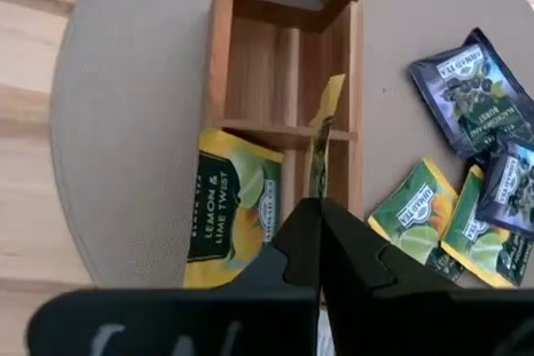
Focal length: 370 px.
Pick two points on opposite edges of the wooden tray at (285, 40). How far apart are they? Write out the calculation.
Real size ≈ 7.9 cm
Opposite edges: (208, 80), (361, 83)
Size in the image = √((361 − 208)² + (83 − 80)²) = 153 px
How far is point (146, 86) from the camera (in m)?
0.208
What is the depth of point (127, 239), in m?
0.194
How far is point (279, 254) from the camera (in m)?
0.070
